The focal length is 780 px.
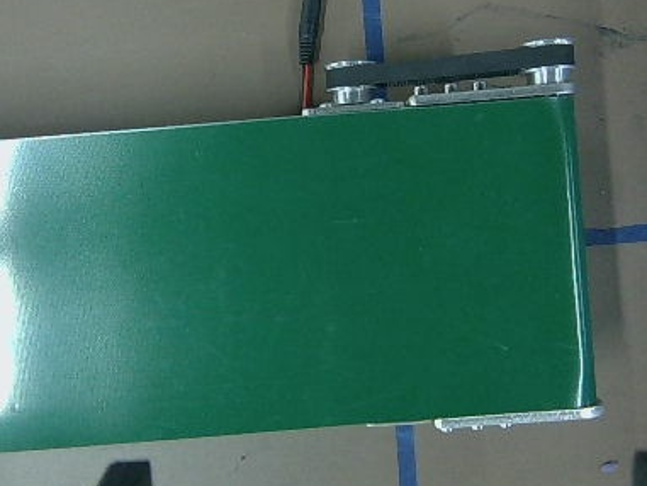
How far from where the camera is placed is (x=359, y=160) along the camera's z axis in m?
0.38

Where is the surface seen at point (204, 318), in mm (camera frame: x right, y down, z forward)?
(-58, 36, 386)

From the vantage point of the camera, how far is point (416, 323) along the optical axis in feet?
1.26

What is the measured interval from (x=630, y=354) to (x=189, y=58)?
0.30 meters

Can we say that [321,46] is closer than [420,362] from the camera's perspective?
No

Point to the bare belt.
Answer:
(191, 286)

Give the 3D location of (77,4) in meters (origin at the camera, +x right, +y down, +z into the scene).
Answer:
(-0.139, -0.135, 0.436)

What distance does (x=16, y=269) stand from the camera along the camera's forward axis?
0.39 m

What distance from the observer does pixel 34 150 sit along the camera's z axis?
38.1 cm

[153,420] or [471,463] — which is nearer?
[153,420]

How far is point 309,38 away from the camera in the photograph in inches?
16.85

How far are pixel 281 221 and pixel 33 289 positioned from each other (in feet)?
0.41

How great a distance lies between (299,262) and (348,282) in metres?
0.03

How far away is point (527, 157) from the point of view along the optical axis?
37.6cm

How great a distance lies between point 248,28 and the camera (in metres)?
0.44

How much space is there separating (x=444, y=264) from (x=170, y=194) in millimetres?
137

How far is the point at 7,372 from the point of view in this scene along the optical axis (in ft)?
1.28
